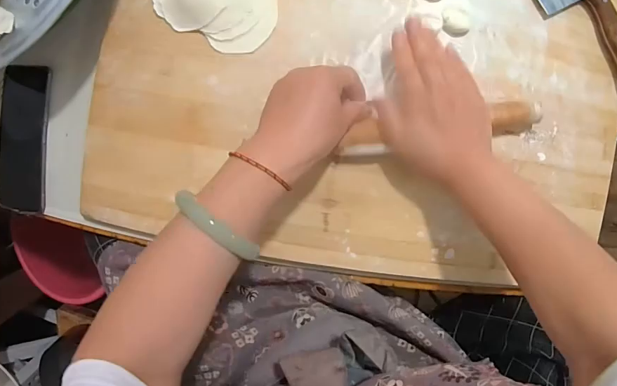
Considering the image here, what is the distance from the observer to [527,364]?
1.370 ft

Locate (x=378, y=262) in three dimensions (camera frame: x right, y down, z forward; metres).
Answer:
(0.069, 0.070, 0.430)

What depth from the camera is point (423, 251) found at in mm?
427

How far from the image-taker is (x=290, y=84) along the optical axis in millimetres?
337

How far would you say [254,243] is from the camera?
0.306 metres

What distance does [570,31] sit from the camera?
0.397m

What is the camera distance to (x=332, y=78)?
336mm

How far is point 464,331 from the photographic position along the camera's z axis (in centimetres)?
44.8

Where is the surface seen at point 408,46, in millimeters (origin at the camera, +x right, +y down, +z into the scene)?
(87, -130, 361)

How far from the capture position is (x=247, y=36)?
1.300 ft

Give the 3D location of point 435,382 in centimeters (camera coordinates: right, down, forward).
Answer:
(8.0, 13.0, 26.2)

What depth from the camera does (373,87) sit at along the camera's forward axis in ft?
1.317

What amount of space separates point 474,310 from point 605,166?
23.1 cm
